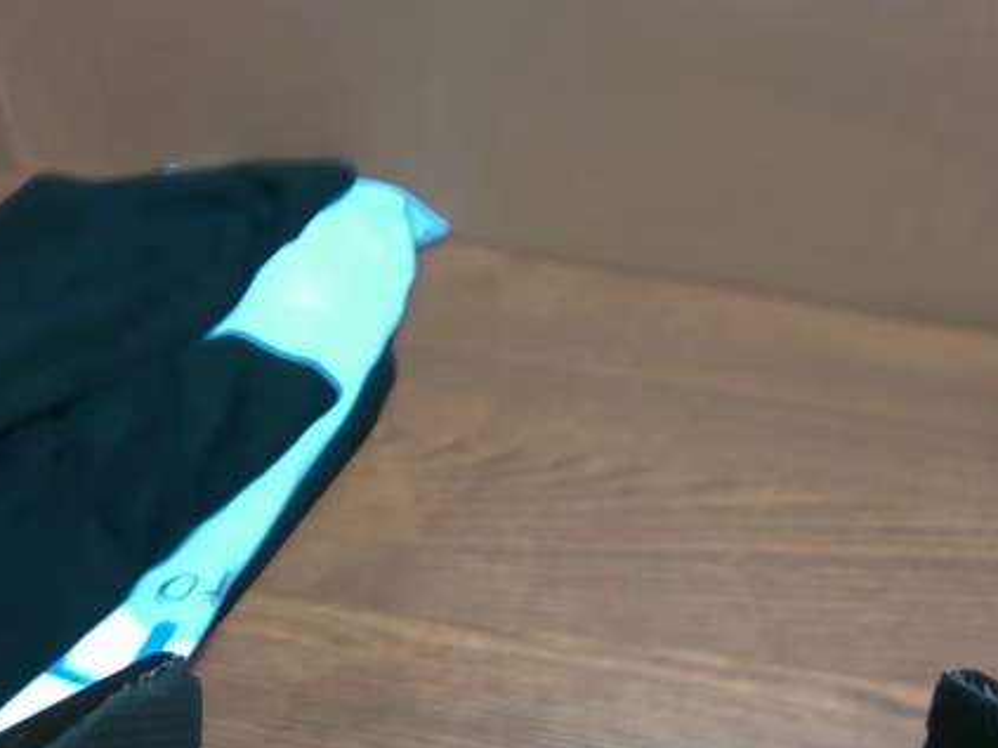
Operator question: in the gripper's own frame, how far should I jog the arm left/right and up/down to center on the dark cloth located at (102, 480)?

Move the gripper 175 mm left and 72 mm down.

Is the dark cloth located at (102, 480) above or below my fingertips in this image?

The dark cloth located at (102, 480) appears above the fingertips in the image.

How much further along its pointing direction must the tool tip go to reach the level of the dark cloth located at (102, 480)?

Still 177 mm.

